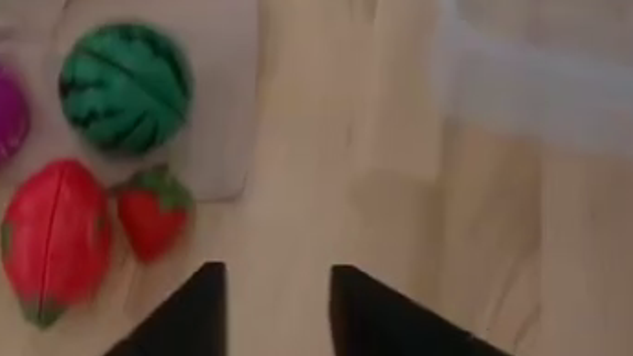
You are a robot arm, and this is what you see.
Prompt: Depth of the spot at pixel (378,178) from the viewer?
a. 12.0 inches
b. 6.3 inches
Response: a

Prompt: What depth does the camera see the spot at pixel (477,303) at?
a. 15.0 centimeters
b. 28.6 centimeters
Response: b

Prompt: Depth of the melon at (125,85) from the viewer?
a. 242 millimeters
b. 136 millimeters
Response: a

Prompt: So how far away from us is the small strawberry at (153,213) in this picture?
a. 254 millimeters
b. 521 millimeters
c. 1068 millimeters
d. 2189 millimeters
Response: a

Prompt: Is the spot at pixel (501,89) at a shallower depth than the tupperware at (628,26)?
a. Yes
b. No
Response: a

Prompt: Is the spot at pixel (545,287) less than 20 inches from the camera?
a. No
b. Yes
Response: b

